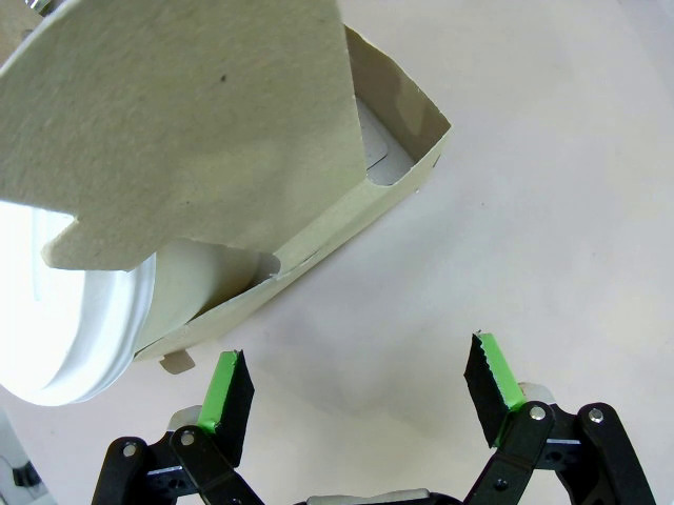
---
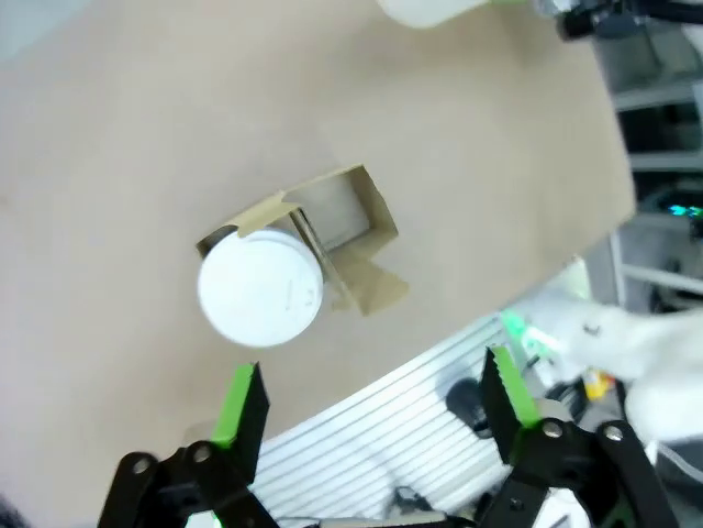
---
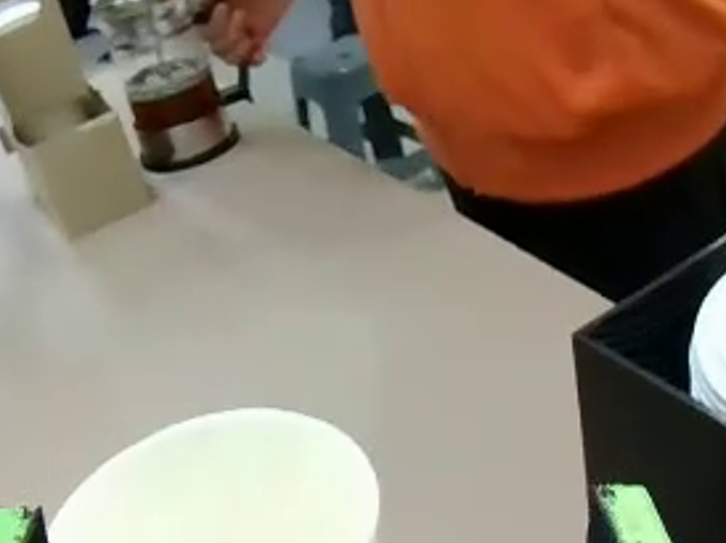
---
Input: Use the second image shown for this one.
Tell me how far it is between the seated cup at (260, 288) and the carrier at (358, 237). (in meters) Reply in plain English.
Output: The carrier at (358, 237) lies at a distance from the seated cup at (260, 288) of about 0.213 m.
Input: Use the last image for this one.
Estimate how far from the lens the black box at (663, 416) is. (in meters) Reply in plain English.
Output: The camera sees the black box at (663, 416) at a depth of 0.272 m.
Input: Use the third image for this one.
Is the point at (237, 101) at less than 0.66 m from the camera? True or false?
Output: False
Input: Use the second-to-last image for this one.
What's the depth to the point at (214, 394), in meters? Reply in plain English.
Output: In camera coordinates, the point at (214, 394) has a depth of 0.457 m.
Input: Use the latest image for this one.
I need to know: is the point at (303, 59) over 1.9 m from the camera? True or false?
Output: True
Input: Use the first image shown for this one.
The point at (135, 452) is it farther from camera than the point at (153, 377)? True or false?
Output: False
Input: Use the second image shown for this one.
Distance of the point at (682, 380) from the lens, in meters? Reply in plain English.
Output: The point at (682, 380) has a depth from the camera of 0.406 m.
